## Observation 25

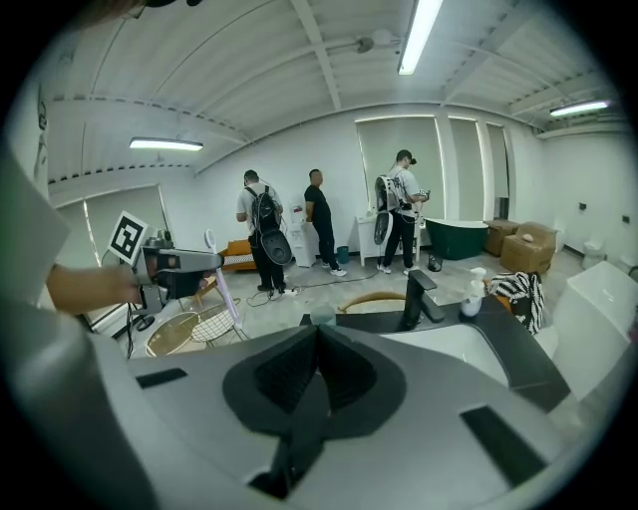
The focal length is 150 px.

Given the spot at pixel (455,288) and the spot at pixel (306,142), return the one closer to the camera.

It looks like the spot at pixel (455,288) is nearer.

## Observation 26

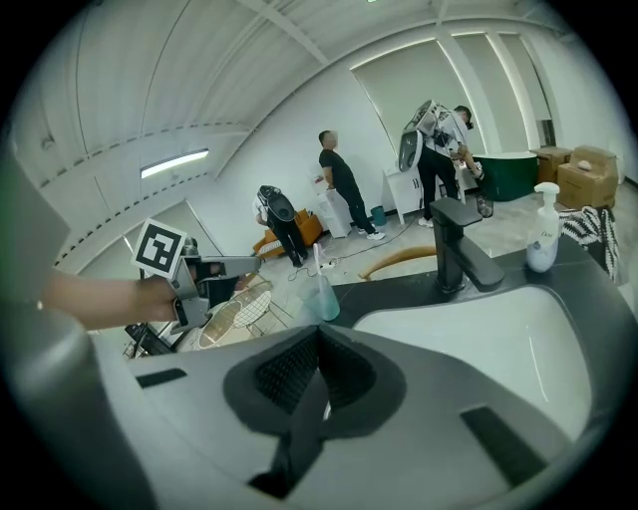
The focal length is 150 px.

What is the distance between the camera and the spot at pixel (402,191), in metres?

Around 1.78 m.

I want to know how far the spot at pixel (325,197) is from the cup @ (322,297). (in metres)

Estimated: 2.28 m.

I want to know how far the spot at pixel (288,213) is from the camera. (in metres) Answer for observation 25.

It's 2.91 m away.

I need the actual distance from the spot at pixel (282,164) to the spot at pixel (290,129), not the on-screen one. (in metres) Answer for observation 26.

Around 0.67 m, point to point.

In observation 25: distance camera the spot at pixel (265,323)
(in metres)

1.57 m, roughly.

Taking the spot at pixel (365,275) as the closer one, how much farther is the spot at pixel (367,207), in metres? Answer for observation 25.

The gap is 0.42 m.

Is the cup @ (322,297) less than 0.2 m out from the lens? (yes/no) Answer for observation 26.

No.

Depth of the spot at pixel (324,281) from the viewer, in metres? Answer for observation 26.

Looks like 0.34 m.

